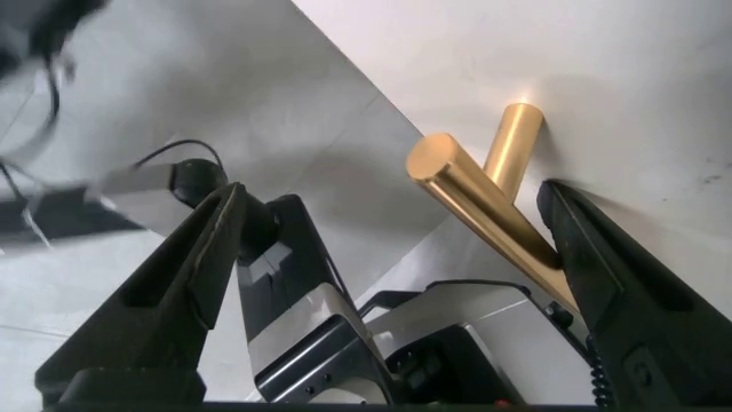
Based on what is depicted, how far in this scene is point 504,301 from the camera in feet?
2.487

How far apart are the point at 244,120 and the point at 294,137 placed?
9.6 cm

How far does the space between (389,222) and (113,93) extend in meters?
0.607

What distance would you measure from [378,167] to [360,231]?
0.642ft

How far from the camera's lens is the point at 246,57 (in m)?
0.604

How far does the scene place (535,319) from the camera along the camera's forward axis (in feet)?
2.309

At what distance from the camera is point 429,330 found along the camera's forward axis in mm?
837

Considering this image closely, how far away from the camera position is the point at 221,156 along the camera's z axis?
723mm

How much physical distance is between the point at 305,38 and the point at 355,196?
356 mm

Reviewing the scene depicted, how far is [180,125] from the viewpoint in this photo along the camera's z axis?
0.666m

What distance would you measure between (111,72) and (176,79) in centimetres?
9.5

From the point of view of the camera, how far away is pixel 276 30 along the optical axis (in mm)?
585

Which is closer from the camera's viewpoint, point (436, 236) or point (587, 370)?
point (587, 370)

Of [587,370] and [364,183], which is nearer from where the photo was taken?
[587,370]

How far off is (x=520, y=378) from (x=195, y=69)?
0.773m

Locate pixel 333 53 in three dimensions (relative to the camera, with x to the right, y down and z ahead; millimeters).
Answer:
(-54, -254, 633)

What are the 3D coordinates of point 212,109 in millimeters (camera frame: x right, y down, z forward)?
(-267, -166, 657)

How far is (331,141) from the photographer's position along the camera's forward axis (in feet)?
2.432

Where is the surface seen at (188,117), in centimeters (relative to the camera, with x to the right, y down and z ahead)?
(-31.1, -15.3, 65.9)

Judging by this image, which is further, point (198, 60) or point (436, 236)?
point (436, 236)

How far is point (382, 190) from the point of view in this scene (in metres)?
0.850
